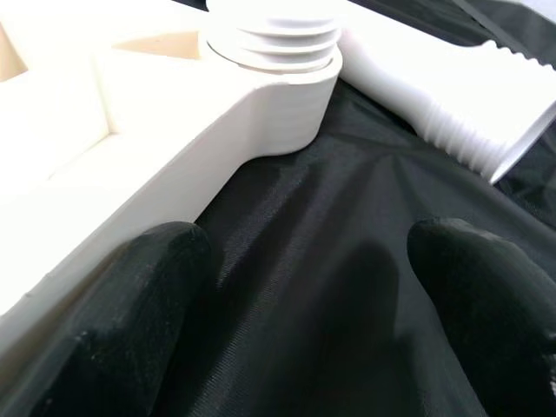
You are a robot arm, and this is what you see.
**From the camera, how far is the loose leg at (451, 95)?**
15.9cm

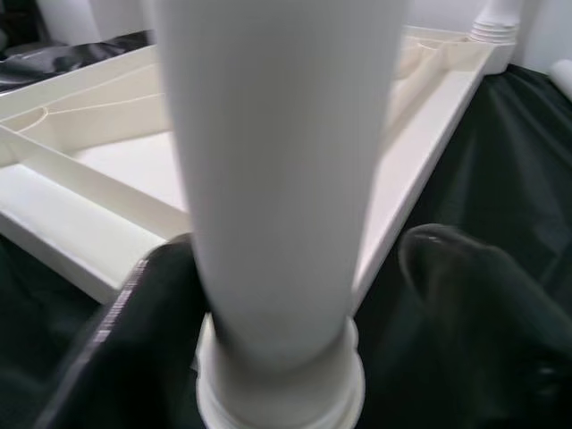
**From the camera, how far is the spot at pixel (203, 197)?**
6.1cm

